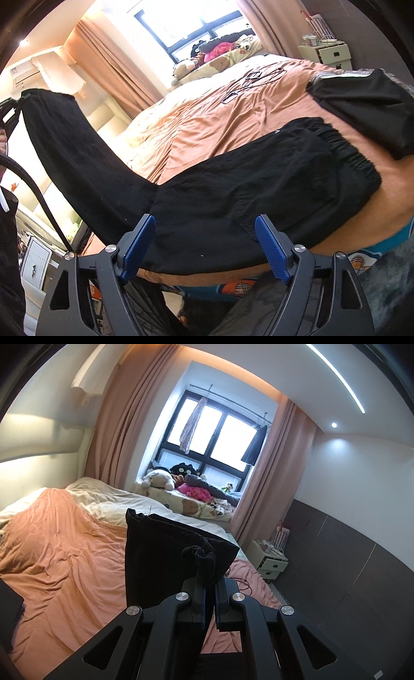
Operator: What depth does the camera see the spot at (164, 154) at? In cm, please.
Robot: Approx. 50.6 centimetres.
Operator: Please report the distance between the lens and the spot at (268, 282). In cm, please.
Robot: Approx. 16.9 centimetres.
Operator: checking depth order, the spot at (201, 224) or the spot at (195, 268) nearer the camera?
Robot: The spot at (195, 268).
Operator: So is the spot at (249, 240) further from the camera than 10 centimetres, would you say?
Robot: Yes.
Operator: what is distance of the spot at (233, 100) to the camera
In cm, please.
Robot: Approx. 48.6 centimetres.
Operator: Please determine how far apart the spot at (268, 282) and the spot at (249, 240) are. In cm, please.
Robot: Approx. 7.1 centimetres.
